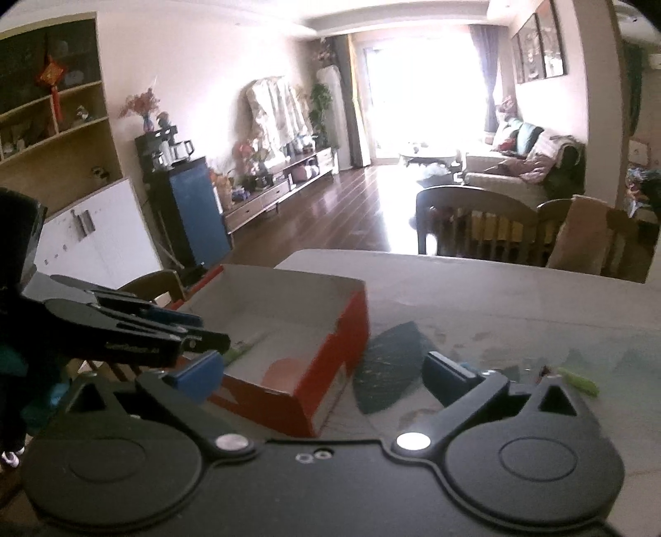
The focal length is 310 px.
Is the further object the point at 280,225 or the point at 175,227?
the point at 280,225

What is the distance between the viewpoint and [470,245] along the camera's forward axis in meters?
1.830

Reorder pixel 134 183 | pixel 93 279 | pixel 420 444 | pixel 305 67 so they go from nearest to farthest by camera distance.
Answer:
pixel 420 444 < pixel 93 279 < pixel 134 183 < pixel 305 67

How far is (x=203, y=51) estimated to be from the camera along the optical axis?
2229mm

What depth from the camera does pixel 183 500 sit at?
40 mm

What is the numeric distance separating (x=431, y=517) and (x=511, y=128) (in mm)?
3973

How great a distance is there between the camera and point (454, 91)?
140.71 inches

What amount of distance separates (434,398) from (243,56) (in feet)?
12.308

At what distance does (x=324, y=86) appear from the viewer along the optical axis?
3.911m

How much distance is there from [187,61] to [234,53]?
722mm

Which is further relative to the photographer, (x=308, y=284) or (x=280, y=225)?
(x=280, y=225)

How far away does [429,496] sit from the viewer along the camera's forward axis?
4.3 cm

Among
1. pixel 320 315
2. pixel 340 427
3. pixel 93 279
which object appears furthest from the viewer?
pixel 93 279

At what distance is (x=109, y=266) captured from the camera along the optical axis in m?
1.631

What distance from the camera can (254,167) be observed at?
3.119 m

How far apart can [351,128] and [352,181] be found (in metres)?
1.081

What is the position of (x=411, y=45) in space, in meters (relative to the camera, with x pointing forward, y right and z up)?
(3.431, 1.303, 3.546)

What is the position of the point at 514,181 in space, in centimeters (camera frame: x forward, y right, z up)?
(152.1, 114.7, 61.6)

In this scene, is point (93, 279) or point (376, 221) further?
point (376, 221)

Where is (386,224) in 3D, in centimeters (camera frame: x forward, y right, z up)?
(271.6, 56.4, 54.0)

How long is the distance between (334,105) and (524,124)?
9.128ft

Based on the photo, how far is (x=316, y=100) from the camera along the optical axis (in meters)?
3.923

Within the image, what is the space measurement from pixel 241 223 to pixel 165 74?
1609 mm
